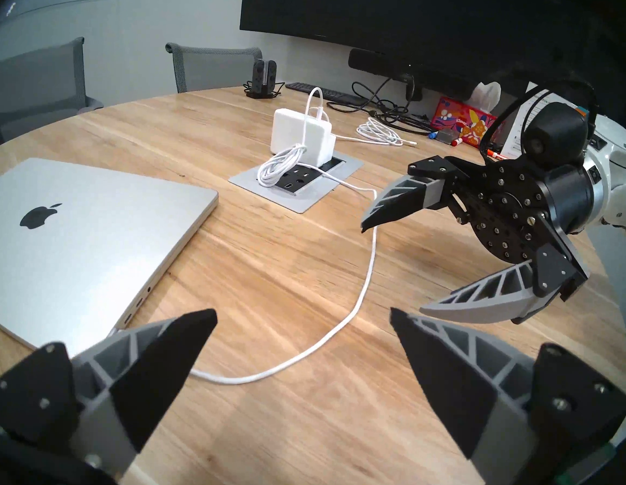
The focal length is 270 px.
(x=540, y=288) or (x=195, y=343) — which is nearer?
(x=195, y=343)

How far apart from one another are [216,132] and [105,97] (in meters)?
2.284

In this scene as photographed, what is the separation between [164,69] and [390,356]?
6.604ft

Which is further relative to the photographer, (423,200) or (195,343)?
(423,200)

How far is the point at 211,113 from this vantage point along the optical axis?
0.598 meters

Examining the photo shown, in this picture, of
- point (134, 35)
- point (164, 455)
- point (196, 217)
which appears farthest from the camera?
point (134, 35)

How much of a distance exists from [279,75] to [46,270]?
1.345 metres

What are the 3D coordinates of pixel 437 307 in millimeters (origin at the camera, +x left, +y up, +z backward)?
(-69, -36, -143)

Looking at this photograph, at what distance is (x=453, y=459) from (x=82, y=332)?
0.247 metres

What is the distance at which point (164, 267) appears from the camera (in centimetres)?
20.5

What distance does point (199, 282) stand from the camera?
0.694 ft

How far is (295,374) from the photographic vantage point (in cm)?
16.9

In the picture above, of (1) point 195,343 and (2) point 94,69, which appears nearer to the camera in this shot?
(1) point 195,343

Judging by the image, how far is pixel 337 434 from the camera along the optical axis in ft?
0.474

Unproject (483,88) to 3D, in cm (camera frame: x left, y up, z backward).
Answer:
(-57.5, 51.7, -79.4)

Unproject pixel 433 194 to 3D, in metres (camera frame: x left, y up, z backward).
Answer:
(-0.099, 0.040, -0.214)

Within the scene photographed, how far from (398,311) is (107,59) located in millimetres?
2643

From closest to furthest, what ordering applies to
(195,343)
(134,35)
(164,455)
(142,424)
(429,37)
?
(142,424) → (195,343) → (164,455) → (429,37) → (134,35)

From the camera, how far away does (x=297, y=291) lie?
0.737 feet

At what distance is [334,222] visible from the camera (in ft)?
1.050

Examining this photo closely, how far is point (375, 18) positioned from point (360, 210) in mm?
893

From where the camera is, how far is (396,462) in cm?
13.6

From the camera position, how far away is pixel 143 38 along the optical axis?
55.30 inches
